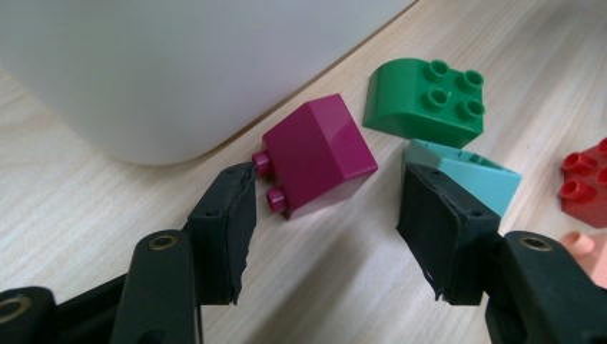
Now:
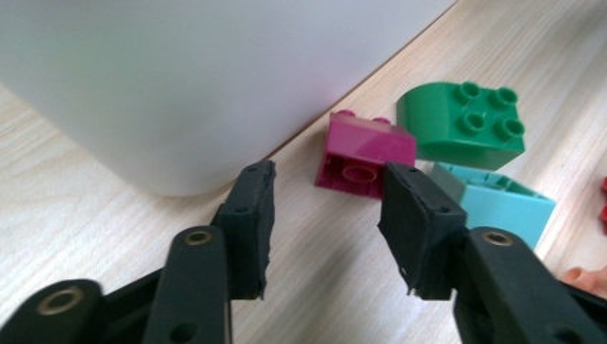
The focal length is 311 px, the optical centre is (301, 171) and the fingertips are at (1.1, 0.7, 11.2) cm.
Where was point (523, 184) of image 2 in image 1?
[493, 161]
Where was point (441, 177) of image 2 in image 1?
[418, 150]
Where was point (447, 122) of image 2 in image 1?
[413, 96]
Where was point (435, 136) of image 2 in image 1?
[401, 108]
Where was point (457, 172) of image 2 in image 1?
[433, 148]
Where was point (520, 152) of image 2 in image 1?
[480, 132]
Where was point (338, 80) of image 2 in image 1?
[312, 60]
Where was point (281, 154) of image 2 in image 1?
[258, 129]
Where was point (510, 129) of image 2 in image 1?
[471, 109]
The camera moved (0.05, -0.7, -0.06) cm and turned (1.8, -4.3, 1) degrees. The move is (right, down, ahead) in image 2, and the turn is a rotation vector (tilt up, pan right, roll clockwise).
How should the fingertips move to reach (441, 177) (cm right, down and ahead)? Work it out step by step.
Same point in image 1: (418, 150)
Lens distortion: small
With the camera's turn undone = (418, 150) rotated by (-1.8, 4.3, -1) degrees = (445, 157)
Parallax in y = 157 - 177 = -20 px
Pixels from centre = 157 - 171 = -14 px
Depth = (focal length · move down - pixels from centre · move ahead) / parallax = (311 · (-0.7) - (-14) · (-0.06)) / (-20) = (-217.7 - 0.84) / (-20) = -218.54 / (-20) = 10.9 cm
Right of the camera = (x - centre x) · depth / focal length = (441 - 301) · 10.9 / 311 = 4.9 cm
Down from the camera = (y - centre y) · depth / focal length = (177 - 171) · 10.9 / 311 = 0.2 cm
From the fingertips = (right, down, depth) - fingertips = (4.9, 0.2, 10.9) - (1.1, 0.7, 11.2) = (3.8, -0.5, -0.3) cm
Between the fingers? maybe
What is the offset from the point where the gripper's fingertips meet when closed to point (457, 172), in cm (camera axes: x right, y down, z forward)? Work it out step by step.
Same point in image 1: (433, 148)
Lens distortion: small
With the camera's turn undone = (433, 148) rotated by (-1.8, 4.3, -1) degrees = (461, 155)
Parallax in y = 155 - 172 = -17 px
Pixels from centre = 155 - 171 = -16 px
Depth = (focal length · move down - pixels from centre · move ahead) / parallax = (311 · (-0.7) - (-16) · (-0.06)) / (-17) = (-217.7 - 0.96) / (-17) = -218.66 / (-17) = 12.9 cm
Right of the camera = (x - centre x) · depth / focal length = (457 - 301) · 12.9 / 311 = 6.5 cm
Down from the camera = (y - centre y) · depth / focal length = (172 - 171) · 12.9 / 311 = 0.0 cm
From the fingertips = (right, down, depth) - fingertips = (6.5, 0.0, 12.9) - (1.1, 0.7, 11.2) = (5.4, -0.7, 1.7) cm
Between the fingers? no
